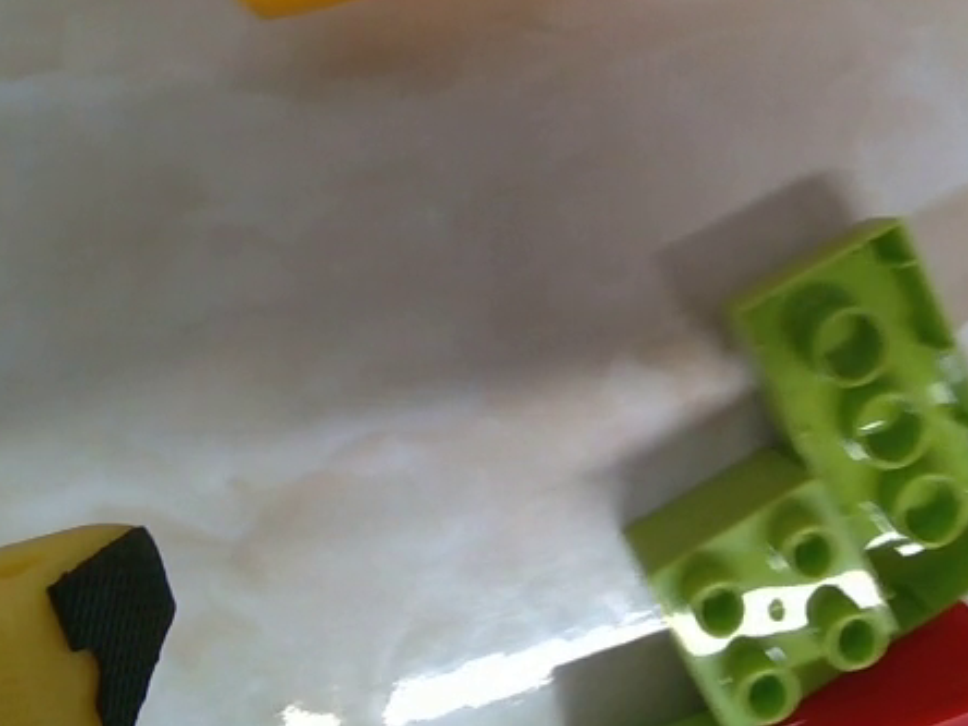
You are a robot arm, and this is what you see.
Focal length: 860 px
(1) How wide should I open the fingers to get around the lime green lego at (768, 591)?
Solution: I'd put it at 3.2 cm.
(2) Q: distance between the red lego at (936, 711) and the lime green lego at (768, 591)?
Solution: Estimated: 3.1 cm.
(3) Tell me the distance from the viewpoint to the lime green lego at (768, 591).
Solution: 13.1 cm from the camera.
